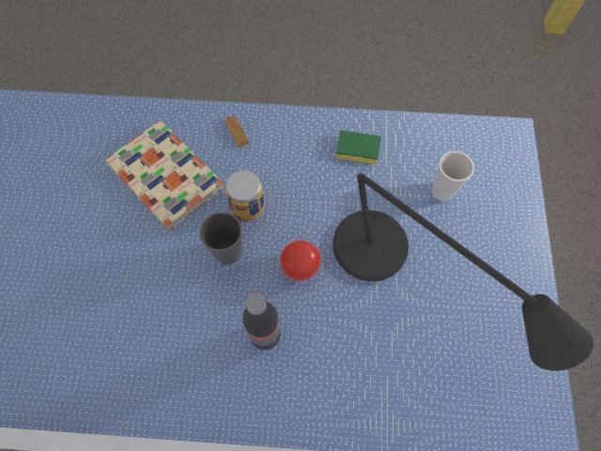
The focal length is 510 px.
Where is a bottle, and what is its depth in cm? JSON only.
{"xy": [261, 322], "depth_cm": 83.1}
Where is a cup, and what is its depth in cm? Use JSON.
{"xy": [223, 237], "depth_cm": 105.4}
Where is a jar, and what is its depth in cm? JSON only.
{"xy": [245, 195], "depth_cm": 100.8}
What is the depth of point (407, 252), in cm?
104.7
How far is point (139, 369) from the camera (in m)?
0.967
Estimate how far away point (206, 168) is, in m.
1.118
